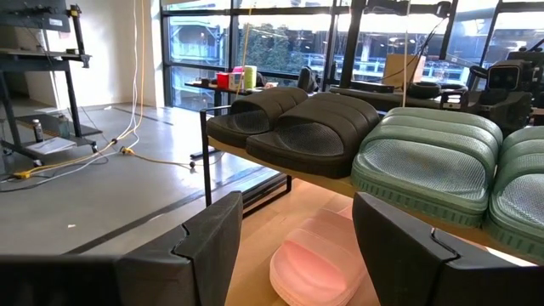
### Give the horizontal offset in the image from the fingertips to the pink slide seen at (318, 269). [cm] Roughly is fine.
4 cm to the right, roughly.

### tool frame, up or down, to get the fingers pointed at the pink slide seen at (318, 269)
In the gripper's frame, pointing straight at the pink slide seen at (318, 269) requires the gripper to move down.

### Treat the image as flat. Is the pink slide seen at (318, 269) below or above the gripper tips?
In the image, the pink slide seen at (318, 269) is below the gripper tips.

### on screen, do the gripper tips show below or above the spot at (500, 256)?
The gripper tips appear above the spot at (500, 256) in the photo.

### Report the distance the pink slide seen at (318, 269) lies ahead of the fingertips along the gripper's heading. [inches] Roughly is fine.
The pink slide seen at (318, 269) is 6 in ahead.

